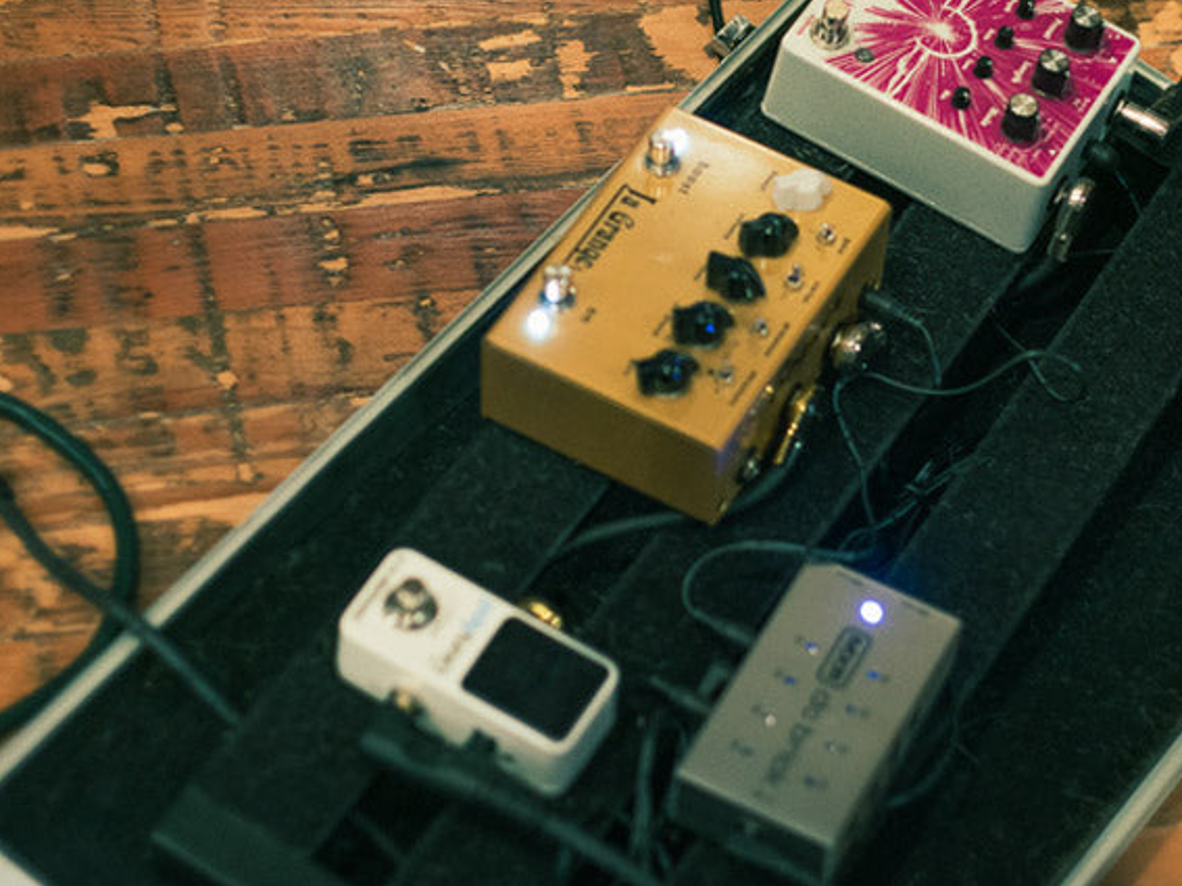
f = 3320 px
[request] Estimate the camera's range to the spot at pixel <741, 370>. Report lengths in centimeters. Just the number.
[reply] 112.9
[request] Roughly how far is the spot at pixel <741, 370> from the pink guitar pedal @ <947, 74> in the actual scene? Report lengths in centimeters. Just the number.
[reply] 15.9
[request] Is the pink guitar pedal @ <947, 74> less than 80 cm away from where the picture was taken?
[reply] no
